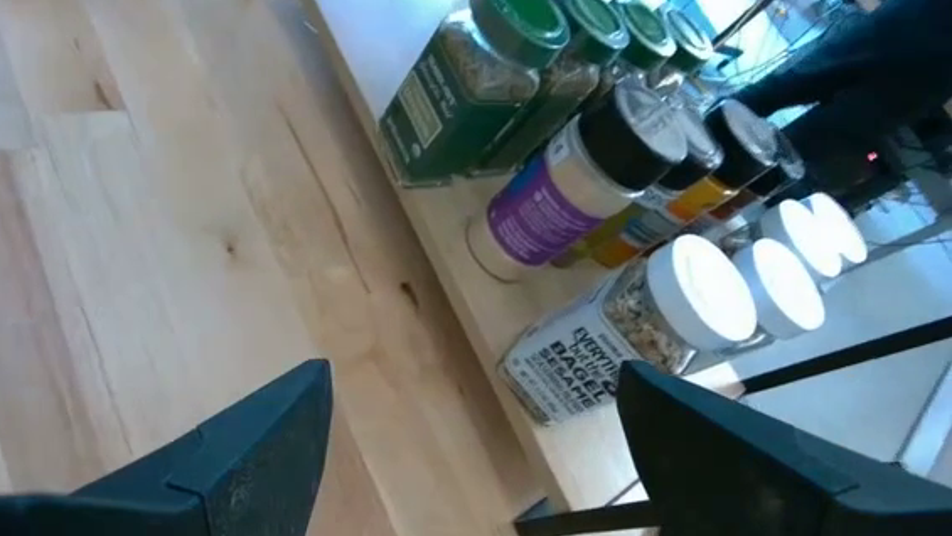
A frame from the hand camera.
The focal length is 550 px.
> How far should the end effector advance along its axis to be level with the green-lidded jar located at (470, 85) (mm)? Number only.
163
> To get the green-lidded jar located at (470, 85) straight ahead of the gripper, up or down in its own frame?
up
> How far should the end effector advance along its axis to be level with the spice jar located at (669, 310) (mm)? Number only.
90
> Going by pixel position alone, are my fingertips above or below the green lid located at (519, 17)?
below
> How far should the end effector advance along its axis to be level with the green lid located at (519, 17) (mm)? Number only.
156
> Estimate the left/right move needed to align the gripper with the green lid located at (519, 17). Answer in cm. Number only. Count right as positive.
+2.8
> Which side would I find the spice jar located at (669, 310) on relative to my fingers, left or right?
right
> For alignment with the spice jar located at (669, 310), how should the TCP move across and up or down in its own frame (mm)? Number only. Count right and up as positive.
(+79, -23)
